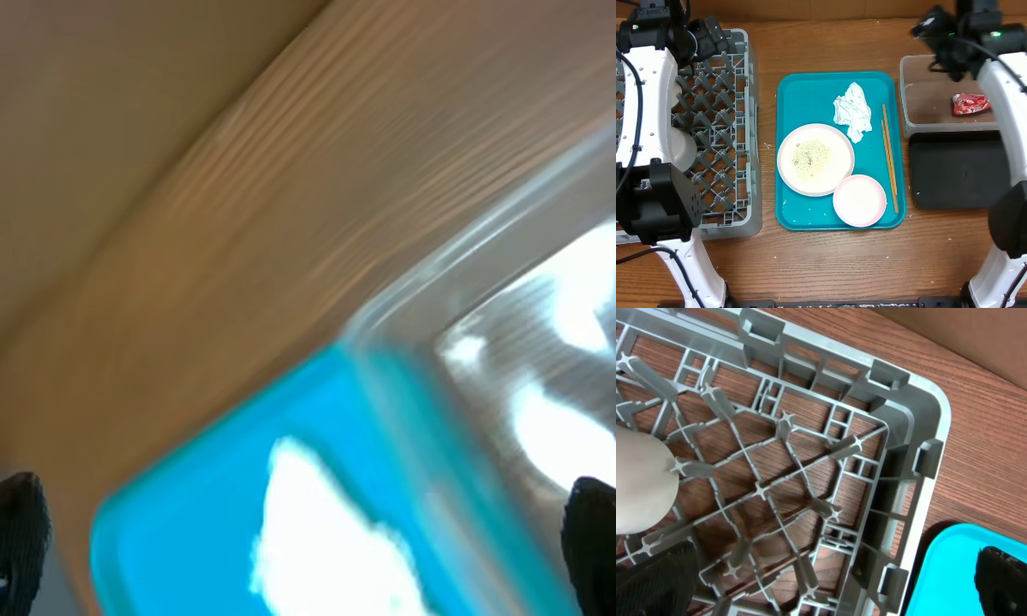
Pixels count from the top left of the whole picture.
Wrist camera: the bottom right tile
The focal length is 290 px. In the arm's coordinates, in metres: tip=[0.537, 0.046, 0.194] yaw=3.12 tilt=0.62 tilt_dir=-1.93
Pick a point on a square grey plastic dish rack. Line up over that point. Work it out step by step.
Square grey plastic dish rack: pixel (820, 473)
Spot straight below the gripper: (791, 513)
Offset right in the picture ≈ 0.028 m
Offset up in the picture ≈ 0.038 m
Picture right, in the arm's axes = (cos(yaw), sin(yaw)) = (cos(3.12), sin(3.12)) = (-1.000, 0.022)
Picture up, in the arm's axes = (-sin(yaw), cos(yaw)) = (-0.022, -1.000)
Move = offset right · picture right + offset up · picture up = 0.028 · (-1.000, 0.022) + 0.038 · (-0.022, -1.000) = (-0.029, -0.037) m
New position = tip + move = (0.537, 0.046) + (-0.029, -0.037) = (0.508, 0.009) m
Distance to move = √((-0.029)² + (-0.037)²) = 0.047 m
Lined up to begin with (within 0.02 m)? 0.047 ≥ 0.02, so no
